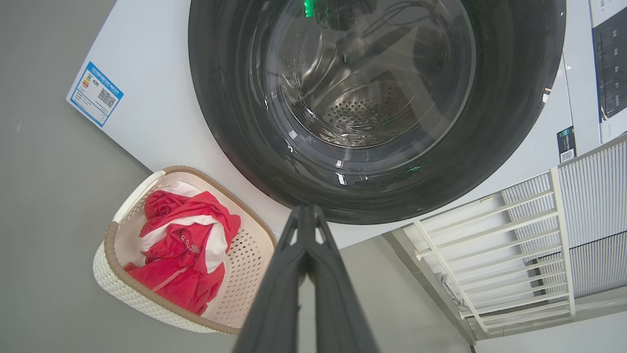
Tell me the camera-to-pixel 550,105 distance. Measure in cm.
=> Approx. 33.3 centimeters.
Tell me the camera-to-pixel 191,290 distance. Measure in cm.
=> Approx. 40.2 centimeters.
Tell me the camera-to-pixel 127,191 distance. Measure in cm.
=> Approx. 47.4 centimeters.
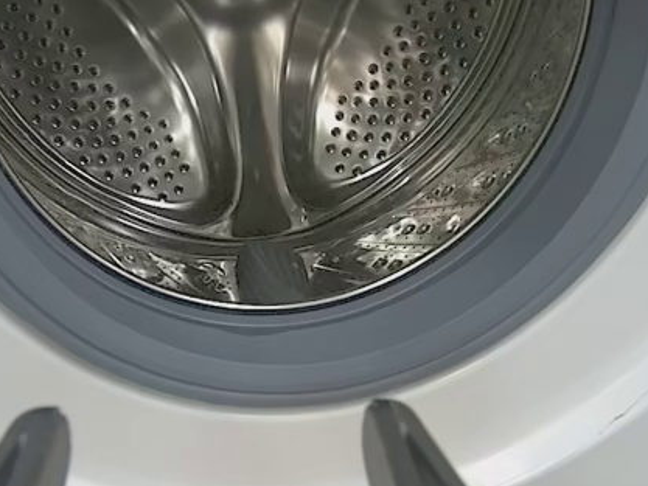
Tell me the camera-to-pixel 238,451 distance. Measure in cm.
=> Approx. 39.7 centimeters.
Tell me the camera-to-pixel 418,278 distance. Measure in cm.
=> Approx. 40.9 centimeters.
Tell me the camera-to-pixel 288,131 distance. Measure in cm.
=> Approx. 65.8 centimeters.
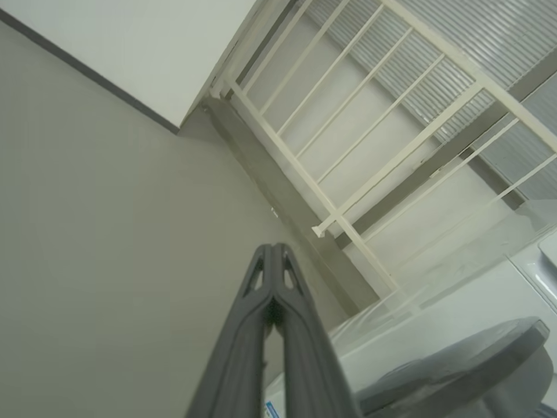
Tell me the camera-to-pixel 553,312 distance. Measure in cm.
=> Approx. 37.1 centimeters.
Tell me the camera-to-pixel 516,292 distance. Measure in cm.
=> Approx. 39.1 centimeters.
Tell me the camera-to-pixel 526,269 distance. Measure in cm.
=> Approx. 38.6 centimeters.
